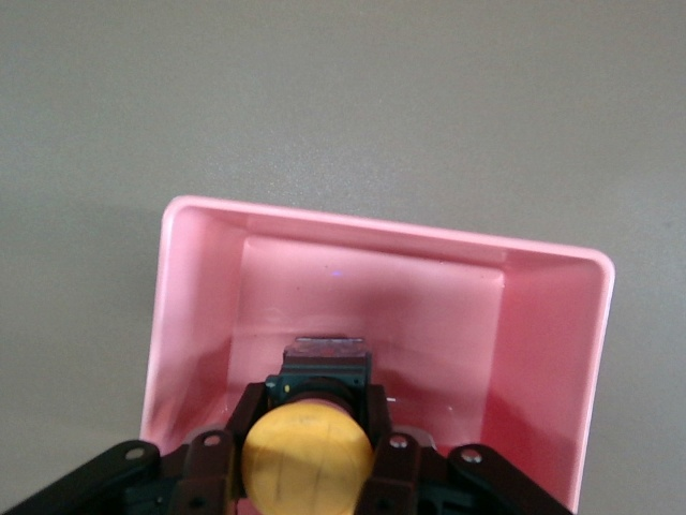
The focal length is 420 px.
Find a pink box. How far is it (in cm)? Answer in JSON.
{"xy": [482, 326], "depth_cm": 20.0}
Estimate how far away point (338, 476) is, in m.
0.116
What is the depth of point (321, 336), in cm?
20.1
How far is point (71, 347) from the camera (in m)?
0.204
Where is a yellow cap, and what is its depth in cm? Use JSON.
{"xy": [308, 455], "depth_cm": 11.6}
